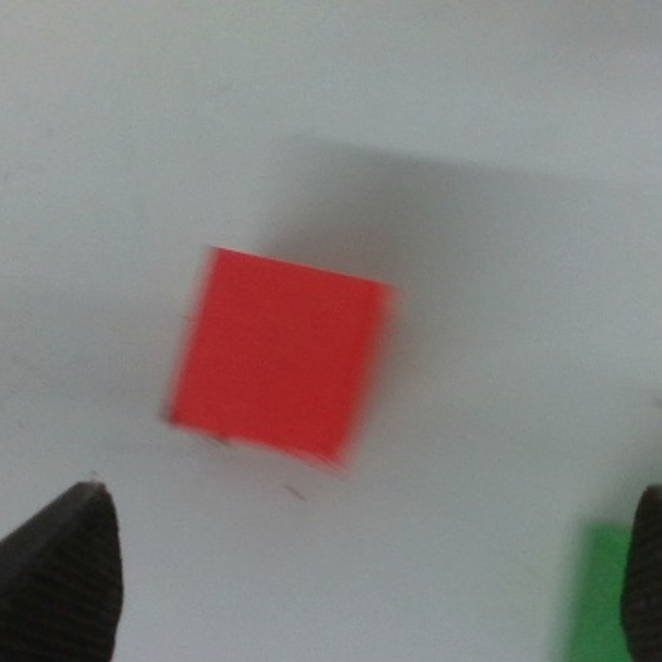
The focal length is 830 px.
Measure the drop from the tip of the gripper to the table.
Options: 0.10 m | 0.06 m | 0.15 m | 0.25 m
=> 0.15 m
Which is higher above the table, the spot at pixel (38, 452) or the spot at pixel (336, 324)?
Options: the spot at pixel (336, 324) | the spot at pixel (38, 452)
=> the spot at pixel (336, 324)
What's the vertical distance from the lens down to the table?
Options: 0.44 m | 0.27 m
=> 0.27 m
